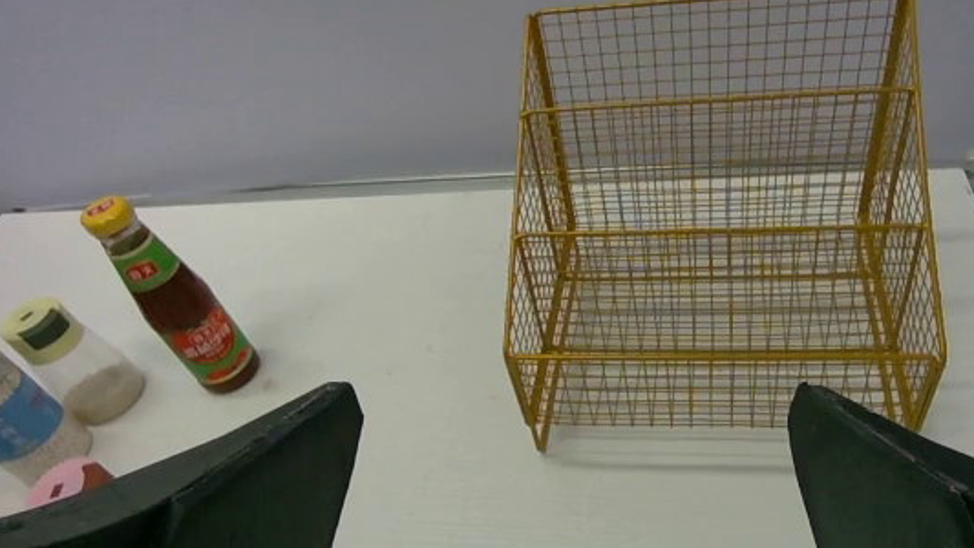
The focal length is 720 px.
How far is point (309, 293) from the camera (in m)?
0.687
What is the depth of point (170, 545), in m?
0.084
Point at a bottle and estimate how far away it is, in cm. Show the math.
Position in the image: (179, 307)
Opposite edges: (91, 204), (245, 382)
Size in the image = sqrt((245 - 91)^2 + (382 - 204)^2) = 235 px
True size ≈ 18.7 cm
Depth = focal length * true size / size in the image = 720 * 18.7 / 235 = 57.3 cm
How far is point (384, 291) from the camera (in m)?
0.674
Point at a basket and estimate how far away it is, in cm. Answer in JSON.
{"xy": [662, 152], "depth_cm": 74.1}
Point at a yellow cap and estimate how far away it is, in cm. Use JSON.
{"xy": [110, 212], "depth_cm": 49.7}
